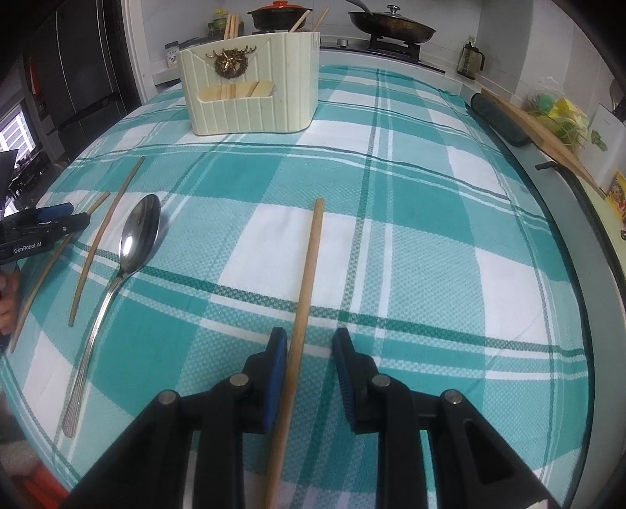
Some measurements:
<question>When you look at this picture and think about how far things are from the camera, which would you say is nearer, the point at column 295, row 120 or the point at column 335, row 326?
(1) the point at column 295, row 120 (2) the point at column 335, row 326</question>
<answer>(2) the point at column 335, row 326</answer>
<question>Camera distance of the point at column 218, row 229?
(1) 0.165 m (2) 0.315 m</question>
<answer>(1) 0.165 m</answer>
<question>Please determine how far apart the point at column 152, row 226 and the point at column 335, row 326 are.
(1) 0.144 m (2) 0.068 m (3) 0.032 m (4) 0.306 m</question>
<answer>(1) 0.144 m</answer>
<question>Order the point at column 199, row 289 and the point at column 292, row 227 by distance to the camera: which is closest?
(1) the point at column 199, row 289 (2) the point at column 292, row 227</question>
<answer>(1) the point at column 199, row 289</answer>
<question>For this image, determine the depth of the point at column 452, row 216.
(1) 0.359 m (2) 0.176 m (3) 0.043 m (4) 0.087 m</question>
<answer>(2) 0.176 m</answer>
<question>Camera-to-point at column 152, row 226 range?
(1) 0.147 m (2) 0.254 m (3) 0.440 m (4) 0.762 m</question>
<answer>(1) 0.147 m</answer>
